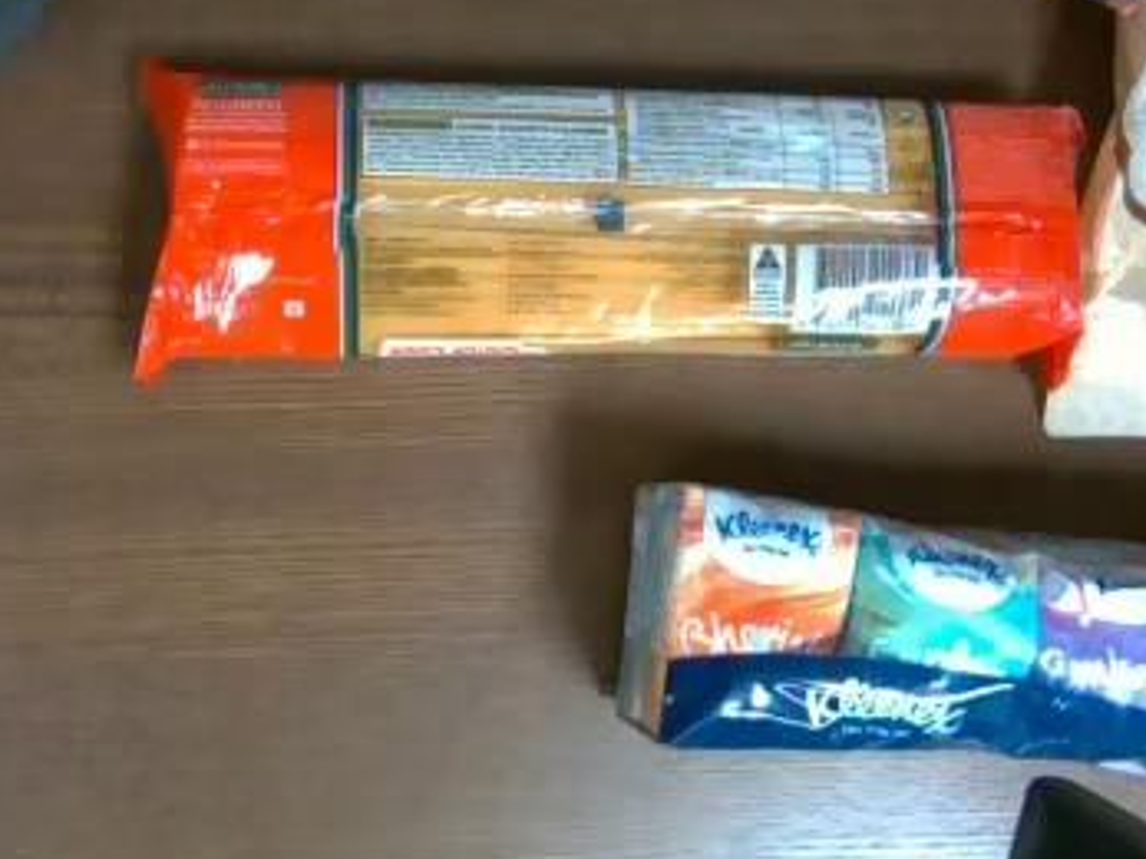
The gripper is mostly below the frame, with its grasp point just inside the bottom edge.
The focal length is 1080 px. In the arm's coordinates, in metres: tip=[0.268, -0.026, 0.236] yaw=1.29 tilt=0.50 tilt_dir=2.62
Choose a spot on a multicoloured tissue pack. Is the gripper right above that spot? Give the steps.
Multicoloured tissue pack: at (833, 626)
Spot straight below the gripper: (387, 591)
Error right in the picture ≈ 0.119 m
Error up in the picture ≈ -0.004 m
Picture right, in the arm's axes = (cos(yaw), sin(yaw)) = (cos(1.29), sin(1.29)) = (0.277, 0.961)
Picture up, in the arm's axes = (-sin(yaw), cos(yaw)) = (-0.961, 0.277)
Move = error right * picture right + error up * picture up = 0.119 * (0.277, 0.961) + (-0.004) * (-0.961, 0.277) = (0.037, 0.113) m
New position = tip + move = (0.268, -0.026) + (0.037, 0.113) = (0.305, 0.087) m
Length of the move = sqrt(0.037^2 + 0.113^2) = 0.119 m
Lined up (within 0.02 m)? 0.119 >= 0.02, so no
